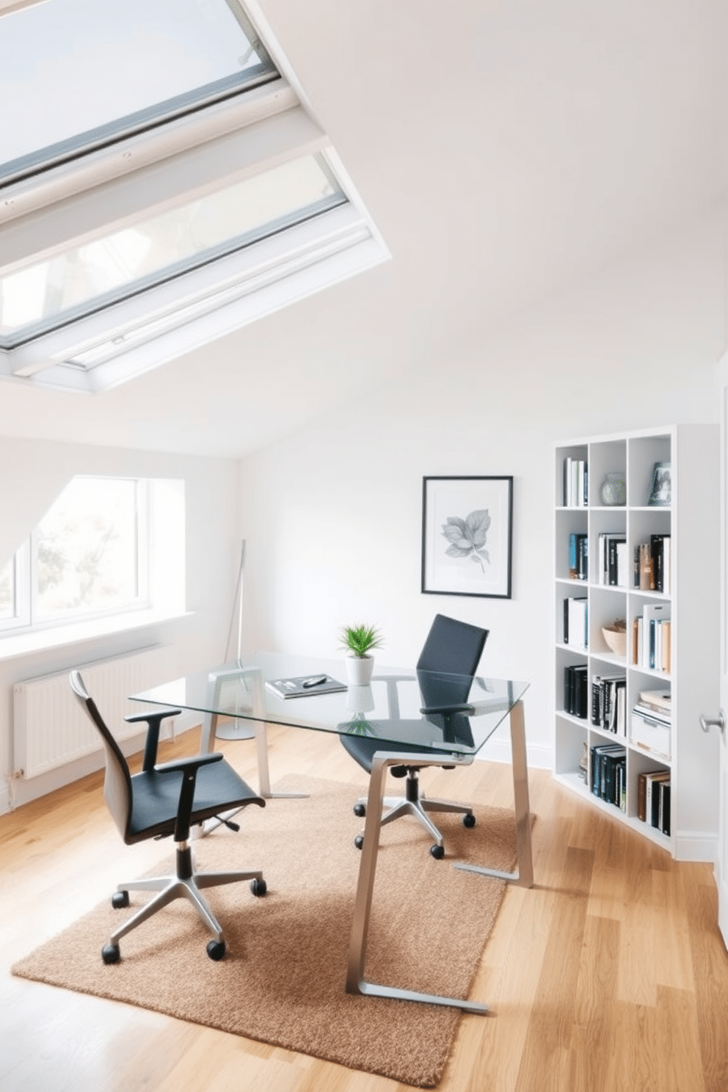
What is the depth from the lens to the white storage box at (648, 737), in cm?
361.9
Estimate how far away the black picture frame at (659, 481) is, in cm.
370.9
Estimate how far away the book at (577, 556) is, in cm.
425.4
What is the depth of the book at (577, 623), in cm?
421.1
